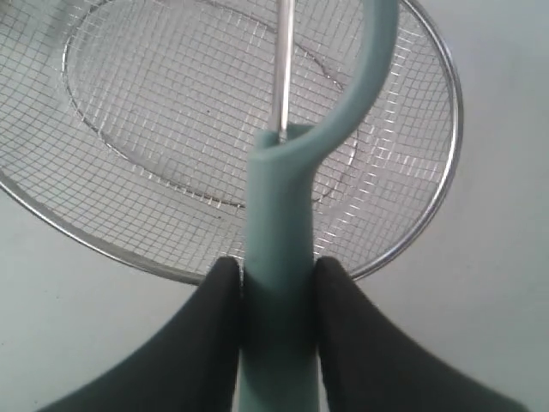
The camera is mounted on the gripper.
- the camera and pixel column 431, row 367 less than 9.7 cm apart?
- yes
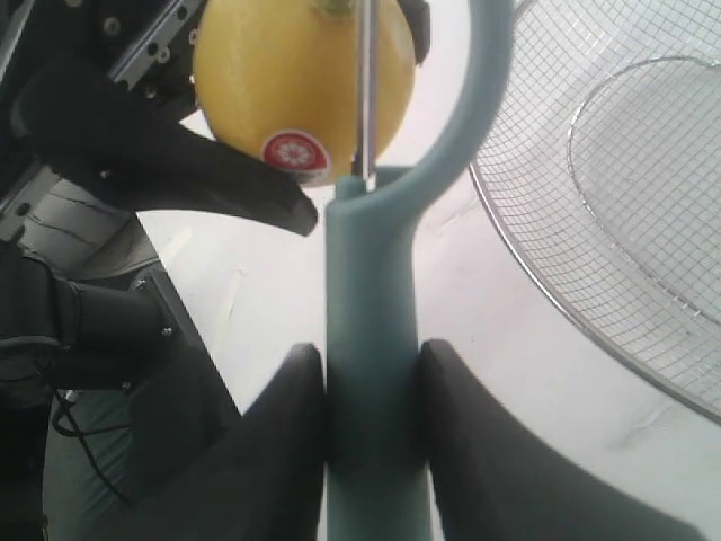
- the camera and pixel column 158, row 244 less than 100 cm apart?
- yes
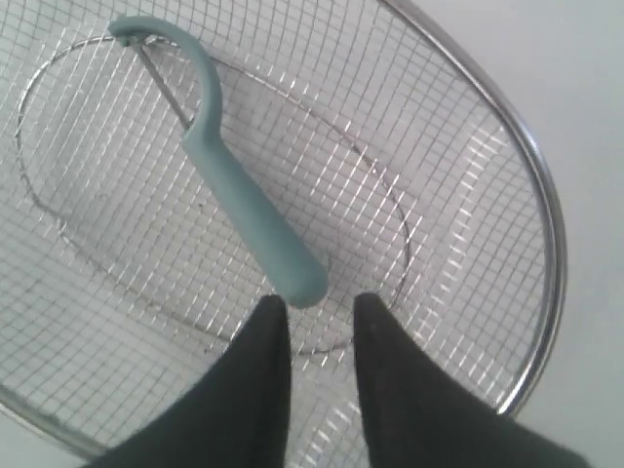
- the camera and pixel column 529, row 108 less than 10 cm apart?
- no
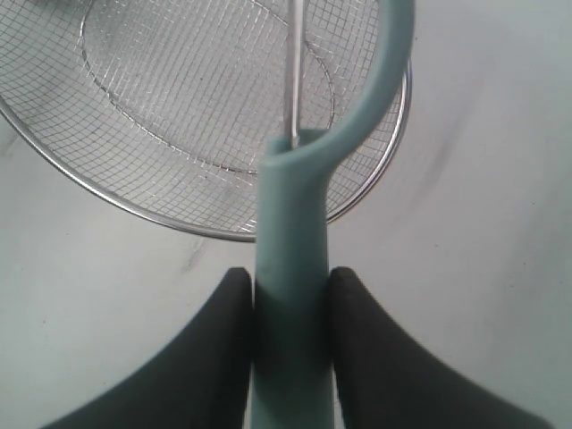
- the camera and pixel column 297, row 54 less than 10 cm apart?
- no
